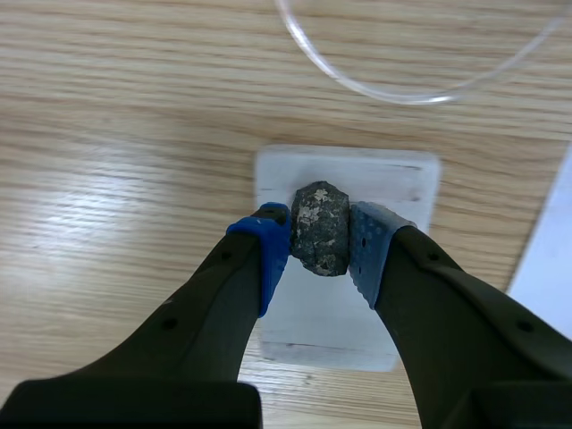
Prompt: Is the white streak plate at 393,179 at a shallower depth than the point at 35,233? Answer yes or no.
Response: yes

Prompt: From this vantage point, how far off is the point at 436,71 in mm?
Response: 110 mm

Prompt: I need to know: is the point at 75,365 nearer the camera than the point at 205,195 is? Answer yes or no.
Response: no

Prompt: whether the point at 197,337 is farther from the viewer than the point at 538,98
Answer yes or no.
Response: no

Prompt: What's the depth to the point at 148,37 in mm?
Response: 114 mm

